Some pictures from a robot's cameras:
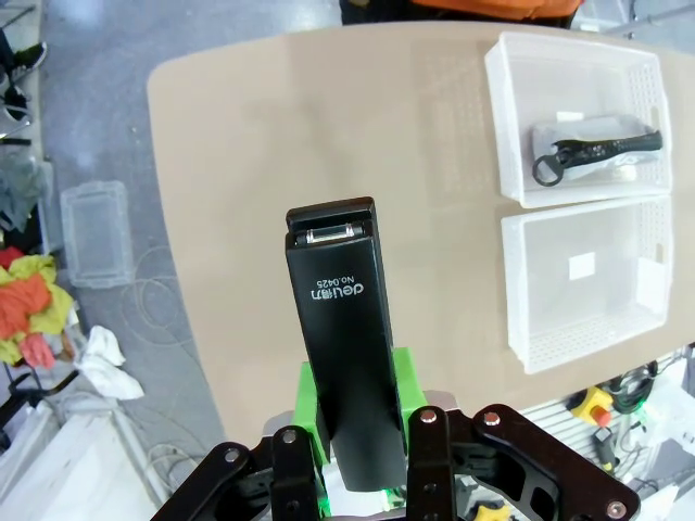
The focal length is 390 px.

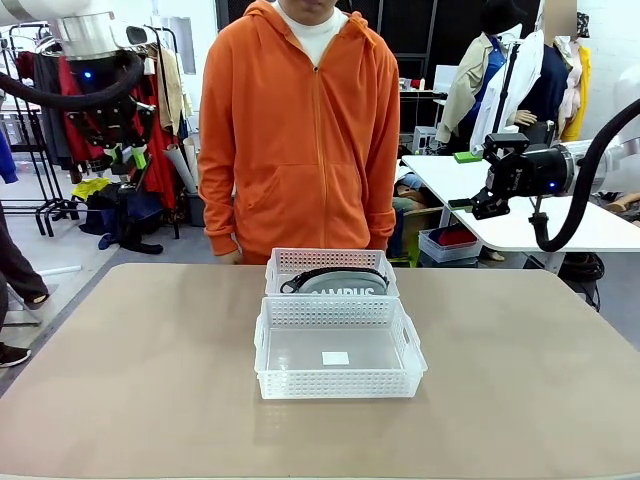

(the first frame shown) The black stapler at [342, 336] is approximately 0.03m in width.
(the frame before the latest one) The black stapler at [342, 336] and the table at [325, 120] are 0.39m apart.
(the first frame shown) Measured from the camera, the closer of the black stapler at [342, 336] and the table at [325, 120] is the black stapler.
